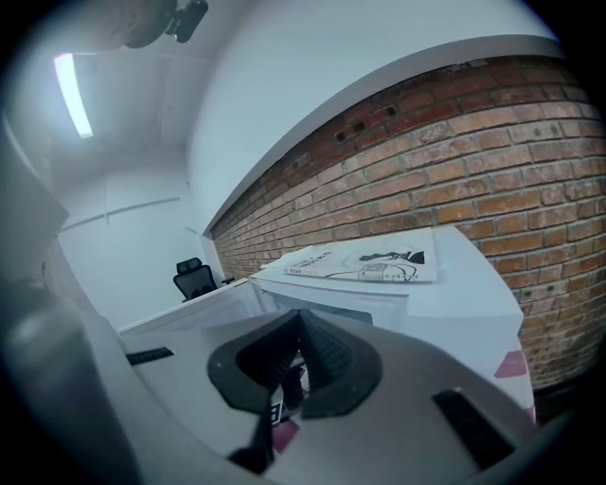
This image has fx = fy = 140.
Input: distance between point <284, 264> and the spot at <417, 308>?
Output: around 0.284 m
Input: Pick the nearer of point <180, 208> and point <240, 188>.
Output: point <240, 188>
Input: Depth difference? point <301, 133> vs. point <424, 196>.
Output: around 0.121 m
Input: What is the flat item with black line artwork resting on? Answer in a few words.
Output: A white surface
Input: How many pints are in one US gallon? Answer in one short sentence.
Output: There are eight pints in one US gallon.
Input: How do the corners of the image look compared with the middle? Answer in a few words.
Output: Dark and vignetted
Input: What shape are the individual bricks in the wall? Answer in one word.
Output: Rectangular
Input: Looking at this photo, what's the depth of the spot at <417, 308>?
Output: around 0.093 m
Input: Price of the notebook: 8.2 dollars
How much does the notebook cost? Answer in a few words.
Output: 8.2 dollars
